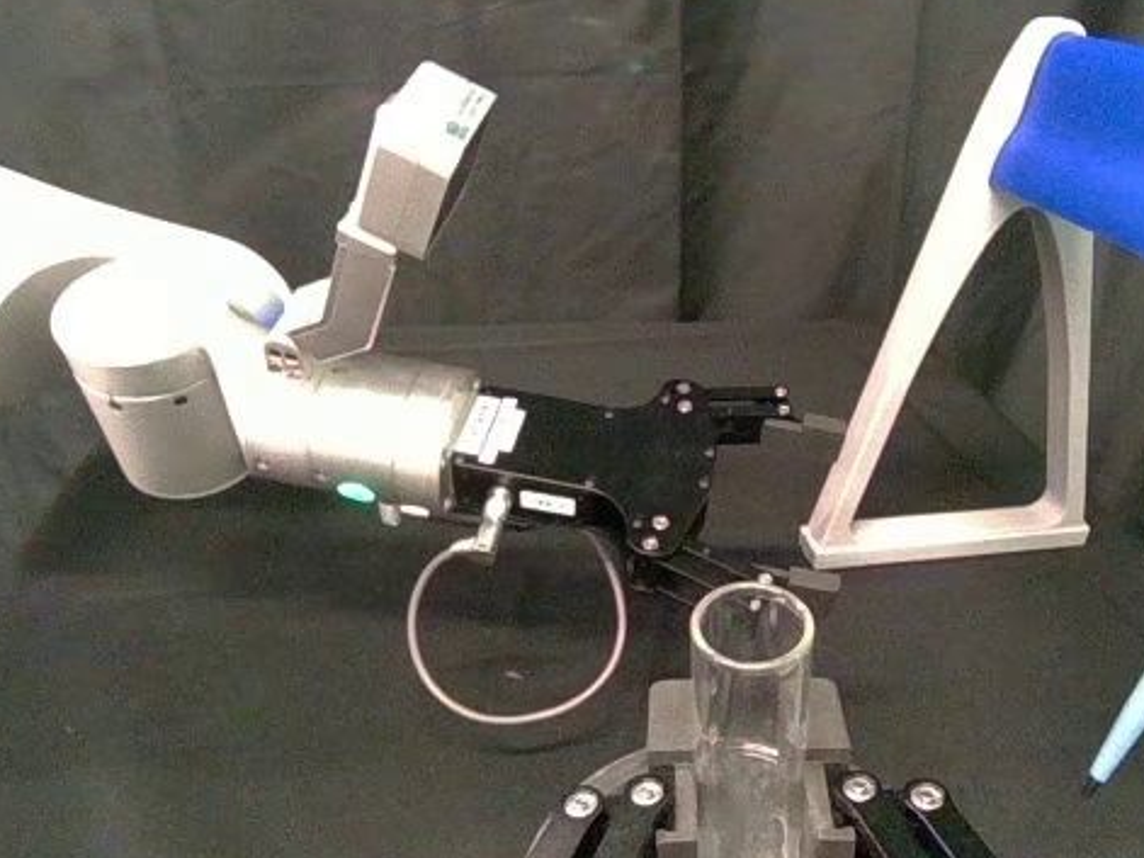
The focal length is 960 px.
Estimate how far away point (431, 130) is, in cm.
26.3
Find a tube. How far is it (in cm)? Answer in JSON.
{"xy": [751, 628], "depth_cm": 13.8}
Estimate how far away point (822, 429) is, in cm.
40.1
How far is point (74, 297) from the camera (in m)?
0.347
